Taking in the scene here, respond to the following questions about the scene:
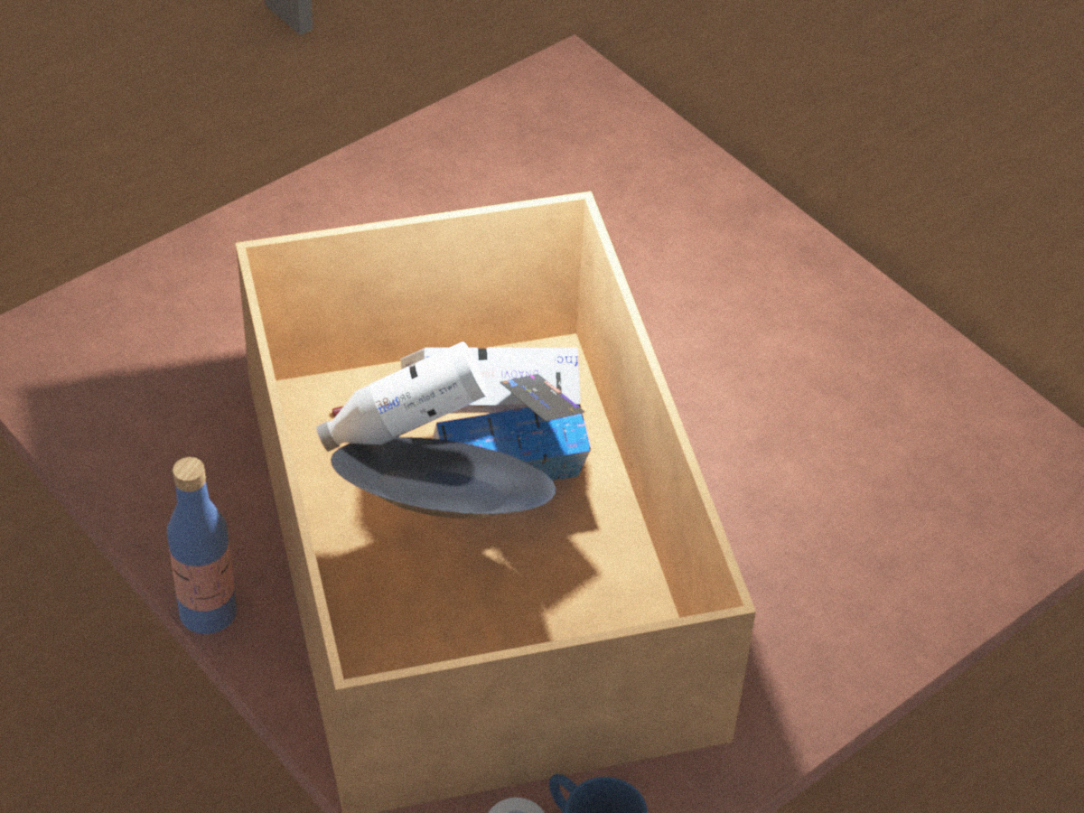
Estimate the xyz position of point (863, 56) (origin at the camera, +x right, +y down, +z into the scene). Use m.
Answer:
(0.626, -0.682, 4.145)

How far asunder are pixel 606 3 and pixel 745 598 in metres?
2.43

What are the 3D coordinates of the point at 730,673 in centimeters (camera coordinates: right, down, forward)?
(18.3, 25.9, 206.7)

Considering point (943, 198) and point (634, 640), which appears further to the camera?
point (943, 198)

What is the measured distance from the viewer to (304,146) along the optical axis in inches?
153.95

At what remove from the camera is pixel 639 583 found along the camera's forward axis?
229.1 centimetres

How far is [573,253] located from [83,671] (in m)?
1.13

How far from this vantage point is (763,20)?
4.21m

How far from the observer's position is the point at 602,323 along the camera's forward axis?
2.40 m

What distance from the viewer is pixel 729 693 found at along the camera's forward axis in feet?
6.87

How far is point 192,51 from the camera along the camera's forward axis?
13.401 feet

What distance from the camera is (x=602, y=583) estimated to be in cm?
228.9

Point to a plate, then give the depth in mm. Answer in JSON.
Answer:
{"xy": [443, 477], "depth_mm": 2221}

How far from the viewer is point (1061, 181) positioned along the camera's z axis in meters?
3.92

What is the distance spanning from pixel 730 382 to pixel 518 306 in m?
0.27

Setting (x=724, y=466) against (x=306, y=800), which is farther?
(x=306, y=800)

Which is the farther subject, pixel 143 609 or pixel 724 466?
pixel 143 609

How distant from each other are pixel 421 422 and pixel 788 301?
1.951 feet
